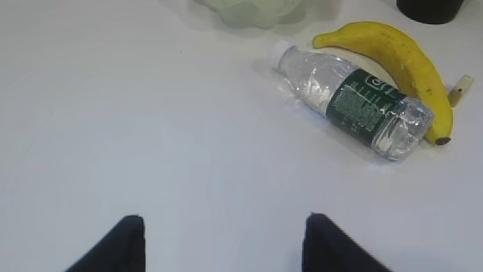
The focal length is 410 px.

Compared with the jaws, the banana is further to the right in the image.
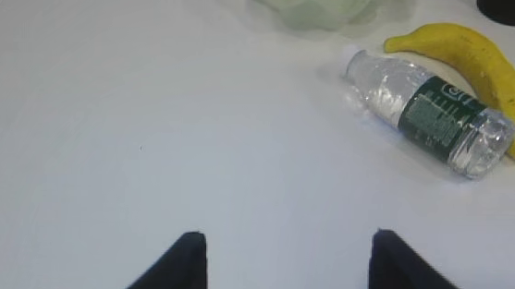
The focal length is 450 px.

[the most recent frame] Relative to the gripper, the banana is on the right.
